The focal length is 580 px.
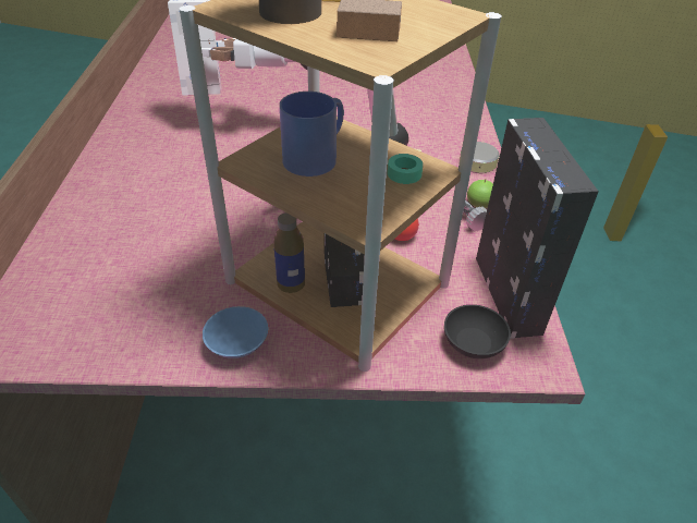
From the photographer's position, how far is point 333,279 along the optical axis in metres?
0.930

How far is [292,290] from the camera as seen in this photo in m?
0.993

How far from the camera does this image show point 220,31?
702mm

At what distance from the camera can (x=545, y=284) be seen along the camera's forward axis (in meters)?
0.875

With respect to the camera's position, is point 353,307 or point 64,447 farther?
point 64,447

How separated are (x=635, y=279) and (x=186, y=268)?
5.957 feet

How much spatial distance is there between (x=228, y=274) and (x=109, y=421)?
76.9 centimetres

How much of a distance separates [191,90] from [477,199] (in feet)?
2.243

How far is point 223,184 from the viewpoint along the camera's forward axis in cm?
125.0

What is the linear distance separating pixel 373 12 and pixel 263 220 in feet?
1.944

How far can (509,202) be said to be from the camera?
3.003 feet

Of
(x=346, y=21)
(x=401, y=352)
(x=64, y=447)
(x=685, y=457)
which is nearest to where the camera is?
(x=346, y=21)

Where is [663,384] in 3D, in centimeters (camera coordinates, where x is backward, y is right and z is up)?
(-187.5, 101.2, -39.3)

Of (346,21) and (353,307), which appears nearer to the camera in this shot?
(346,21)

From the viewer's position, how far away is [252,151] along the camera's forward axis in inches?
35.47

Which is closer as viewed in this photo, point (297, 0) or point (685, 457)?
point (297, 0)

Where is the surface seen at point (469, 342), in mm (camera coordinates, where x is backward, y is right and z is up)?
(-941, 196, -131)

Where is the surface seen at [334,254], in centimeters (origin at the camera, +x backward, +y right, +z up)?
(-96.4, -2.2, 1.2)

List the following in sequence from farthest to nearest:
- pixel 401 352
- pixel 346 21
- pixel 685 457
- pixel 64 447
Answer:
pixel 685 457, pixel 64 447, pixel 401 352, pixel 346 21

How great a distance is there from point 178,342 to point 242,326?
0.340 feet

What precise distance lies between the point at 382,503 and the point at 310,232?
85.4 centimetres

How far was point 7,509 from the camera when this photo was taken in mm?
1536

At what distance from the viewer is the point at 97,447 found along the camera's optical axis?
4.769 ft
